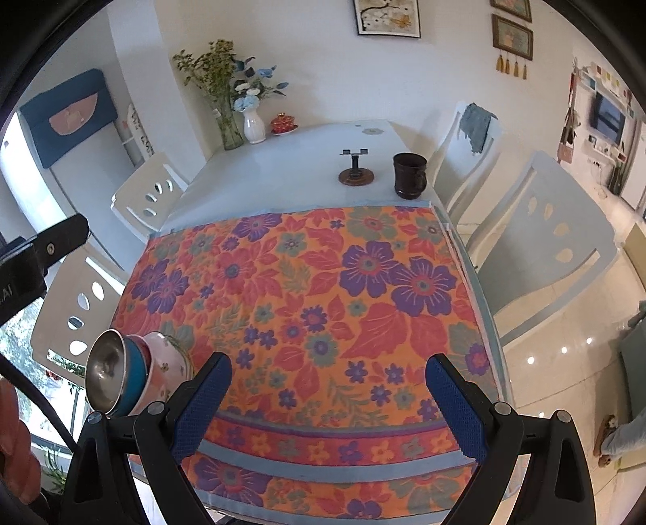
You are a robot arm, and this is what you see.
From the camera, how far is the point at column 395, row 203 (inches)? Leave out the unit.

20.2

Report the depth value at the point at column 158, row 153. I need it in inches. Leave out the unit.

27.8

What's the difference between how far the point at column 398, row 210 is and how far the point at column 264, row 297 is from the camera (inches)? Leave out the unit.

3.4

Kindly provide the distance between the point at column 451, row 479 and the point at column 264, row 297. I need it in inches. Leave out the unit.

15.2

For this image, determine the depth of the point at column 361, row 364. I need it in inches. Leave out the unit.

12.5

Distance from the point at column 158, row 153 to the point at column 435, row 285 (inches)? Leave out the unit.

40.6

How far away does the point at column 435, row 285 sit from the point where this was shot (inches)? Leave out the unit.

14.6

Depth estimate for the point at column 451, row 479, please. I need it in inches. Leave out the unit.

8.1

